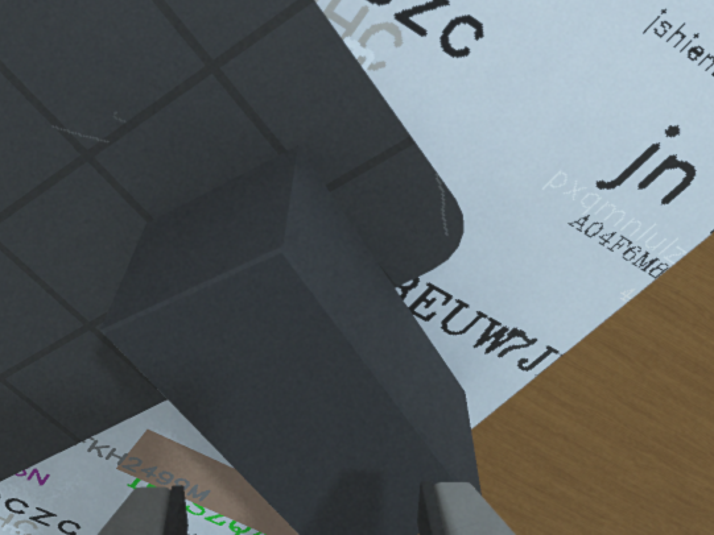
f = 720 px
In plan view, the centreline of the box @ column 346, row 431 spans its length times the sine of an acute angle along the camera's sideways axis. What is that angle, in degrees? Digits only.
29

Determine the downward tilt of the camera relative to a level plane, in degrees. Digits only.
52

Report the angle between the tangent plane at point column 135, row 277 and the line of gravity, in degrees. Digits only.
0

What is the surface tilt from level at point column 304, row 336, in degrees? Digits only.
0

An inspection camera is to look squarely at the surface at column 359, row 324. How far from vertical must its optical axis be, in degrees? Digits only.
90

